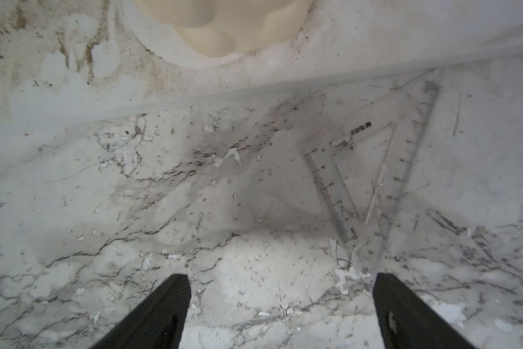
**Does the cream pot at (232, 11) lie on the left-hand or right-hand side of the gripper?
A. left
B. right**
A

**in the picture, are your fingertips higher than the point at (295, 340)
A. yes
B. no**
A

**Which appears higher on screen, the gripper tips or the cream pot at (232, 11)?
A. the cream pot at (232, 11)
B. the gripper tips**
A

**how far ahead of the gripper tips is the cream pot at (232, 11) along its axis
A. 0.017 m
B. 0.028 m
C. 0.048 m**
B

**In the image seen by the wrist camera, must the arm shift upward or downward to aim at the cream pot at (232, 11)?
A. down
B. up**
B

